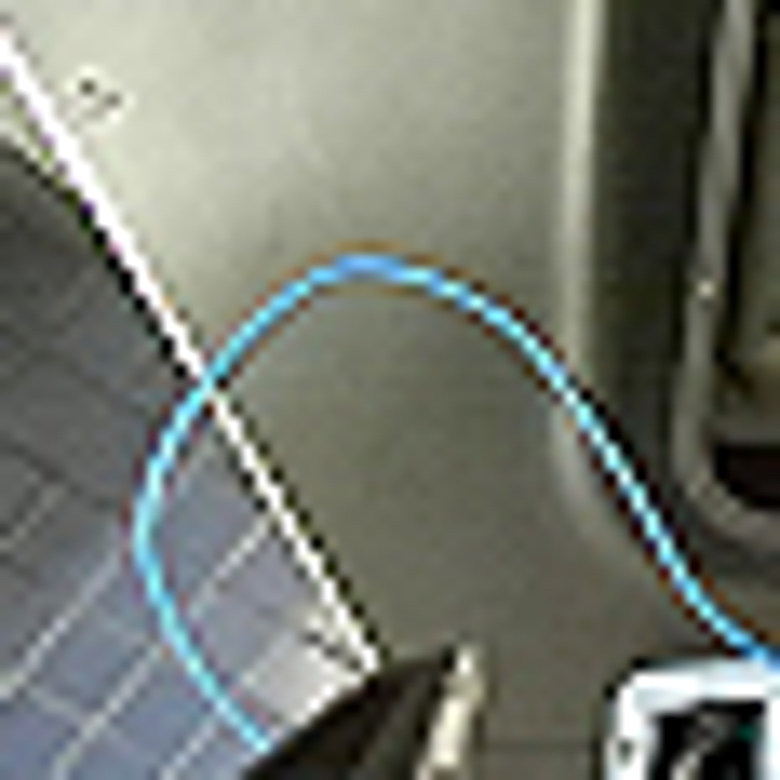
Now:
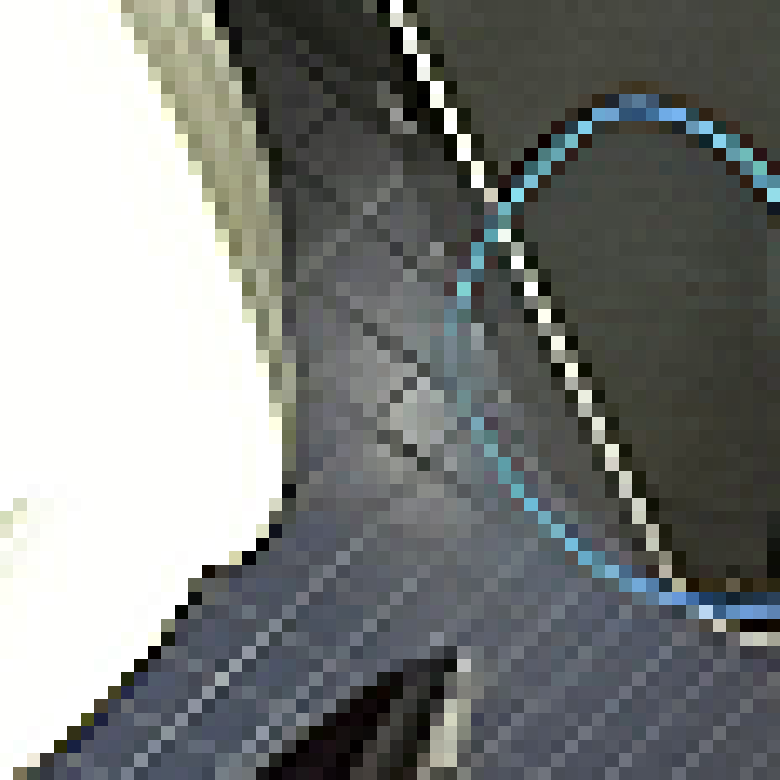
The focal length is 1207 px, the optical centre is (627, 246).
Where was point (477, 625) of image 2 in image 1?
out of view
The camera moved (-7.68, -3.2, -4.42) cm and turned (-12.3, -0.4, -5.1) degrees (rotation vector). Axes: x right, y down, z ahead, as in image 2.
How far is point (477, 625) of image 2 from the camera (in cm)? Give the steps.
Same point in image 1: out of view, so can't triangulate
Depth ≈ 84.1 cm
